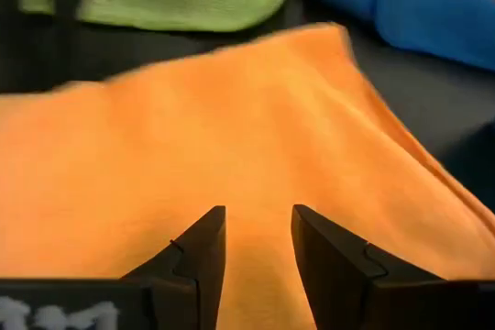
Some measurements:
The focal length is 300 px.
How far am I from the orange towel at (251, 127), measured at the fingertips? Roughly 59 mm.
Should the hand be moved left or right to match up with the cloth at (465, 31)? Right.
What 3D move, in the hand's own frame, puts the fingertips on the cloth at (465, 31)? Right by 188 mm; up by 75 mm; forward by 178 mm.
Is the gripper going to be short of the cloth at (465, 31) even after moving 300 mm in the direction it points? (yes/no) No.
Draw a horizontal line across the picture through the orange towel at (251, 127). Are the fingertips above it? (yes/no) No.
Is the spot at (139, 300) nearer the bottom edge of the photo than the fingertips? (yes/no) Yes.
